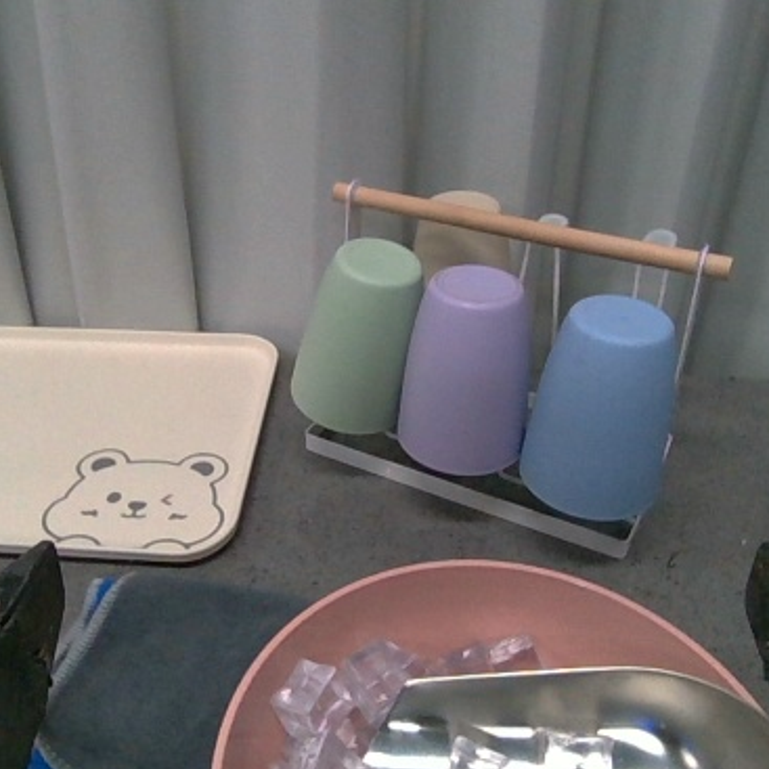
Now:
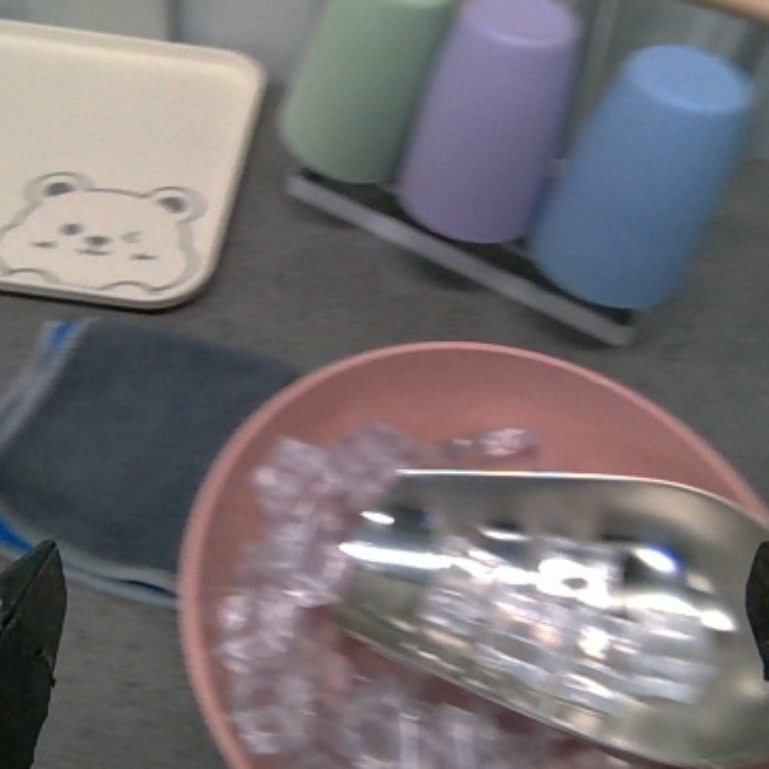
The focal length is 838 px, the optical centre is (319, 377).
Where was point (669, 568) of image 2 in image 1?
[667, 753]
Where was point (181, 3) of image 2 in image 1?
[204, 300]
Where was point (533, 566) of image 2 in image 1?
[538, 761]
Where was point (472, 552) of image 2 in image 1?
[479, 752]
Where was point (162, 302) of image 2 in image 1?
[194, 555]
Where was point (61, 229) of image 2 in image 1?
[106, 498]
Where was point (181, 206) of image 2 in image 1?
[208, 469]
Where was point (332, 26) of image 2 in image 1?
[324, 309]
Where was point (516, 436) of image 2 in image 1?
[517, 643]
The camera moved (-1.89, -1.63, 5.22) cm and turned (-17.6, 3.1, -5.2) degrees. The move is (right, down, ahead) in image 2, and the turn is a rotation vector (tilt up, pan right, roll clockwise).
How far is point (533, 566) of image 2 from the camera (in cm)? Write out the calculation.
In image 1: (538, 761)
Lens distortion: small
With the camera's turn undone = (538, 761) rotated by (17.6, -3.1, 5.2) degrees = (452, 492)
Disparity in x = 452 - 533 = -81 px
Pixels from centre = 452 - 319 = 133 px
Depth = (focal length * move right - pixels from centre * move ahead) / disparity = (838 * (-1.89) - 133 * 5.22) / (-81) = (-1583.82 - 694.26) / (-81) = -2278.08 / (-81) = 28.1 cm
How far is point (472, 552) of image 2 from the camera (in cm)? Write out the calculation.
In image 1: (479, 752)
Lens distortion: small
With the camera's turn undone = (479, 752) rotated by (17.6, -3.1, 5.2) degrees = (401, 481)
Disparity in x = 401 - 472 = -71 px
Pixels from centre = 401 - 319 = 82 px
Depth = (focal length * move right - pixels from centre * move ahead) / disparity = (838 * (-1.89) - 82 * 5.22) / (-71) = (-1583.82 - 428.04) / (-71) = -2011.86 / (-71) = 28.3 cm
